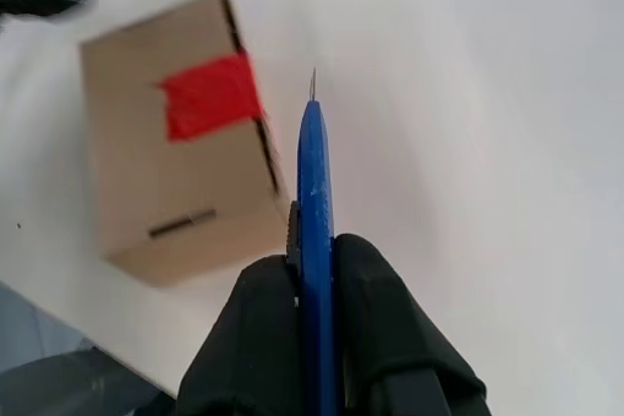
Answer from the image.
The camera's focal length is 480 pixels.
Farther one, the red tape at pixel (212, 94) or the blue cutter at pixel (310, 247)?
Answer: the red tape
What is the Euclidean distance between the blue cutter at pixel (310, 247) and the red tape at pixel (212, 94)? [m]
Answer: 0.191 metres
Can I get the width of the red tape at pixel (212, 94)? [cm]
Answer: 4.9 centimetres
